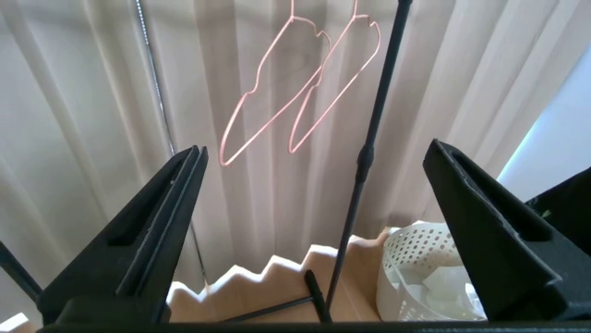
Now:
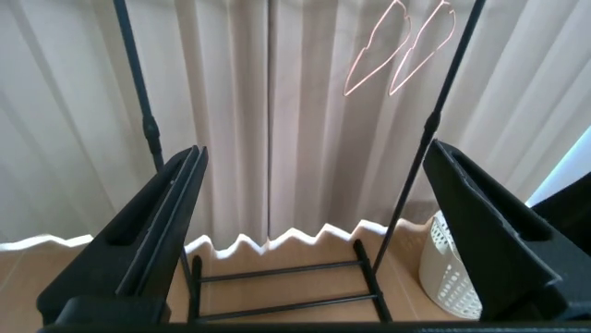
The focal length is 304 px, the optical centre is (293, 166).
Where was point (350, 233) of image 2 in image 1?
[300, 263]
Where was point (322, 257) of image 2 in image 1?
[272, 297]
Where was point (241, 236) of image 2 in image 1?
[176, 283]
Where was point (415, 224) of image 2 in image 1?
[368, 240]
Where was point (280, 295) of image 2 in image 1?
out of view
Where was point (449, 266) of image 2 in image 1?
[404, 302]
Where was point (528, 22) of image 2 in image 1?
[460, 28]
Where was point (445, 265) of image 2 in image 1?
[400, 301]
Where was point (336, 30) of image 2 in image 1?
[241, 51]
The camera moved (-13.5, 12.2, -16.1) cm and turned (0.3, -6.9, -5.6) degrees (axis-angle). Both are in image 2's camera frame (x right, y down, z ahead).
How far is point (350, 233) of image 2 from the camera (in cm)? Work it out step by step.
In image 1: (300, 263)
Lens distortion: small
Without the rotation = (300, 263) rotated by (-0.3, 6.9, 5.6) degrees = (327, 268)
Parallax in y = 268 − 233 = 35 px
Pixels from centre = 268 − 166 = 102 px
Depth = (focal length × move down − pixels from centre × move ahead) / parallax = (304 × 12.2 − 102 × (-16.1)) / 35 = (3708.8 − (-1642.2)) / 35 = 5351 / 35 = 152.9 cm
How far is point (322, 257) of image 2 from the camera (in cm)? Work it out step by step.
In image 1: (272, 297)
Lens distortion: small
Without the rotation = (272, 297) rotated by (-0.3, 6.9, 5.6) degrees = (296, 298)
Parallax in y = 298 − 257 = 41 px
Pixels from centre = 298 − 166 = 132 px
Depth = (focal length × move down − pixels from centre × move ahead) / parallax = (304 × 12.2 − 132 × (-16.1)) / 41 = (3708.8 − (-2125.2)) / 41 = 5834 / 41 = 142.3 cm
